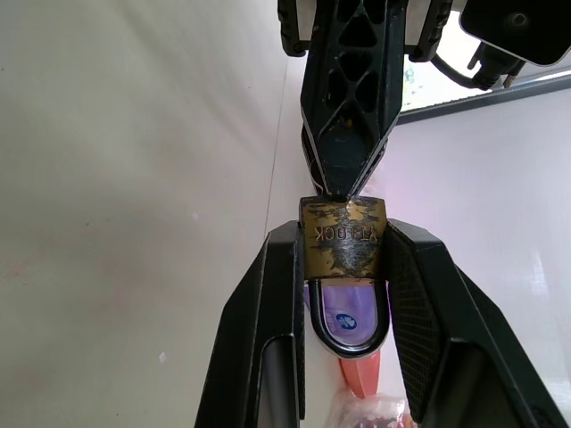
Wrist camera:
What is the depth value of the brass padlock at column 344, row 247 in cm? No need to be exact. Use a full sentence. Along the camera's viewing axis, the brass padlock at column 344, row 247 is 9 centimetres out.
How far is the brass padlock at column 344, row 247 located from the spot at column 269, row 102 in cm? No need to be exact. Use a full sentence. The brass padlock at column 344, row 247 and the spot at column 269, row 102 are 39 centimetres apart.
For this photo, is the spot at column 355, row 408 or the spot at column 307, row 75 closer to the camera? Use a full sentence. In the comparison between the spot at column 355, row 408 and the spot at column 307, row 75, the closer to the camera is the spot at column 307, row 75.
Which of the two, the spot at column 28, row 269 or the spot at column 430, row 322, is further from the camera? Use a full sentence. Of the spot at column 28, row 269 and the spot at column 430, row 322, the camera is farther from the spot at column 28, row 269.
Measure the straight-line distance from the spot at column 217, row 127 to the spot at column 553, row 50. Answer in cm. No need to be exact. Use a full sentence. The Euclidean distance from the spot at column 217, row 127 to the spot at column 553, row 50 measures 25 centimetres.
